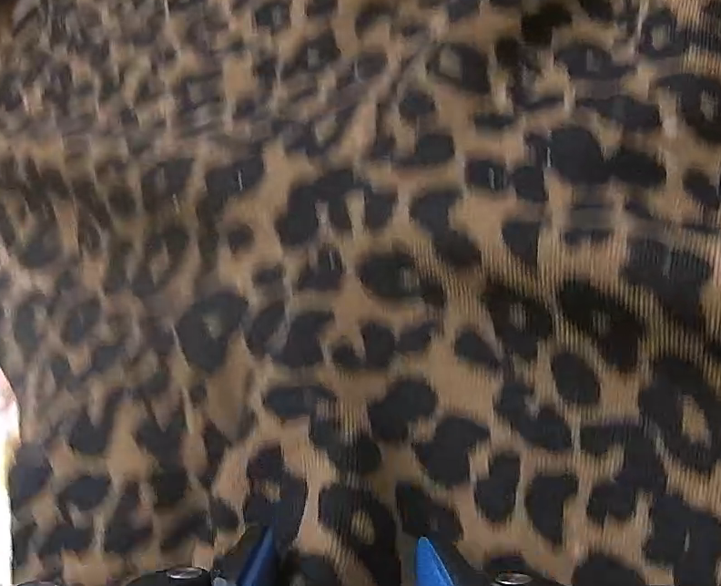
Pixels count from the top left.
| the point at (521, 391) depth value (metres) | 0.173 |
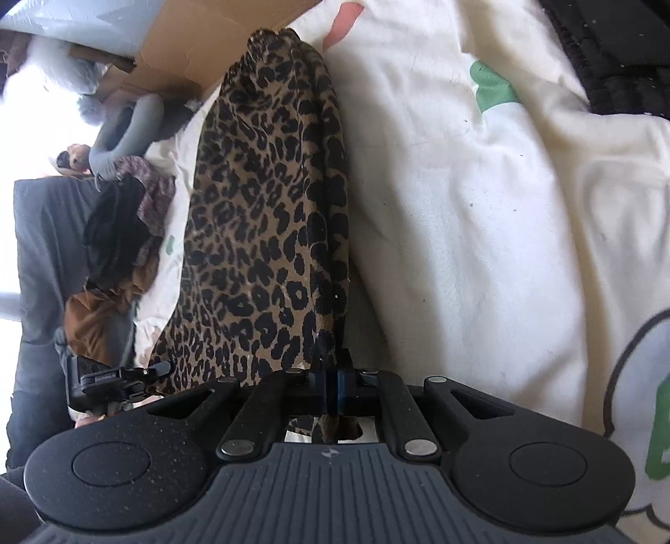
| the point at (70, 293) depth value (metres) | 0.655 |
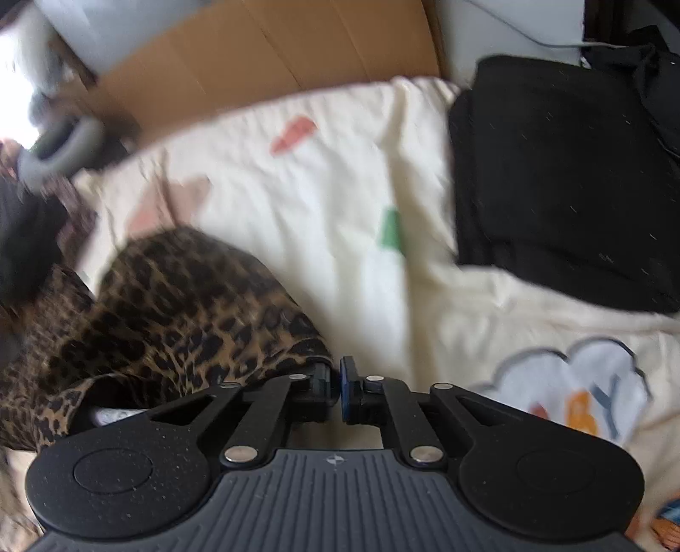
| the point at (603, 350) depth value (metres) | 0.168 |
